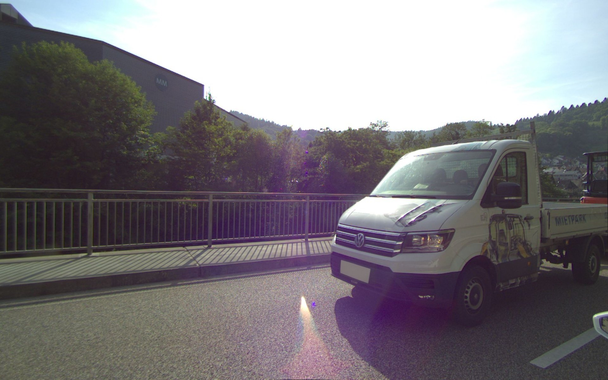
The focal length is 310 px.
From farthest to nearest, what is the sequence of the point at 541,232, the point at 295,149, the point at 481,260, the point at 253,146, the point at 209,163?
the point at 295,149
the point at 253,146
the point at 209,163
the point at 541,232
the point at 481,260

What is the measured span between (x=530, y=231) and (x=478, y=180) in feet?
6.18

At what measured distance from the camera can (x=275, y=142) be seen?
30853 millimetres

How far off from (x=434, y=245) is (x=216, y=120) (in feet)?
95.8

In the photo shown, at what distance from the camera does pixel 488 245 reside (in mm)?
3866

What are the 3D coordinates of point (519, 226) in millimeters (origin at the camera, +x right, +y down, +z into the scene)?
(2873, 448, 4205)

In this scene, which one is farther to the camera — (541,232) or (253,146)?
(253,146)

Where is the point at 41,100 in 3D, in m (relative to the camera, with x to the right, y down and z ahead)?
(-19.84, -6.62, 23.30)

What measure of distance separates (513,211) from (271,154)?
27.6m

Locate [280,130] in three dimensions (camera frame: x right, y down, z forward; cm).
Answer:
(-275, -630, 3329)

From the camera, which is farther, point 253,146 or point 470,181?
point 253,146

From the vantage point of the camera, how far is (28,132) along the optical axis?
73.3 feet

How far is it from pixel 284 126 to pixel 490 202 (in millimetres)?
29964

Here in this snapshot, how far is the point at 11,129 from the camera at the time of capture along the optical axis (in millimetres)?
21514

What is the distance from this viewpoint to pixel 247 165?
31.5m

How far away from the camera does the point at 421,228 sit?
14.3 feet

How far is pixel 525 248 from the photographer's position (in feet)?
14.3

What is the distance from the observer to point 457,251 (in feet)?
12.7

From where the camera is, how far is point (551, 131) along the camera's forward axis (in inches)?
199

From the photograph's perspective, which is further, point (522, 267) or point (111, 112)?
point (111, 112)

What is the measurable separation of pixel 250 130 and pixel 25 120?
18.3 m

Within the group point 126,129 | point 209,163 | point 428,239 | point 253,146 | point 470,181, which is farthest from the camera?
point 253,146

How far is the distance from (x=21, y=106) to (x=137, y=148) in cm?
854
